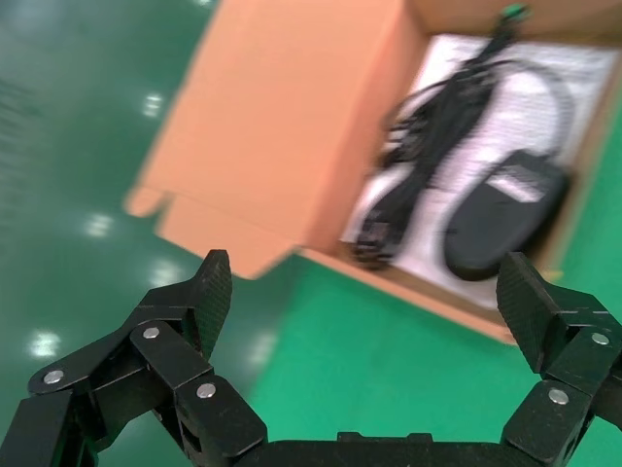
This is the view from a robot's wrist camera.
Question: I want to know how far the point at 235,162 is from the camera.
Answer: Around 42.3 centimetres.

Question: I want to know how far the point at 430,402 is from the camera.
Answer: Around 30.3 centimetres.

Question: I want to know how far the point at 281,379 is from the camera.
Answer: Around 37.9 centimetres.

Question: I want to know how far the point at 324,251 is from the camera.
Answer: Around 36.3 centimetres.

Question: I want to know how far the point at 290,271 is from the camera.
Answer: Around 39.9 centimetres.

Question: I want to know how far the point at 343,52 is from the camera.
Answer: Around 36.6 centimetres.

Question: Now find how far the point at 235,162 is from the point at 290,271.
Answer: Around 12.1 centimetres.

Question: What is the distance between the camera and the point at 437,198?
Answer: Around 33.1 centimetres.

